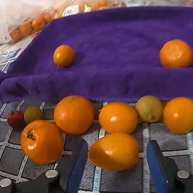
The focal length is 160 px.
gripper aperture needed for the yellowish fruit at (x=149, y=108)?
1. 3 cm
2. 5 cm
1.
How far back from the lens is the oval orange fruit at (x=114, y=152)?
1. 12 cm
2. 19 cm
3. 32 cm
4. 53 cm
1.
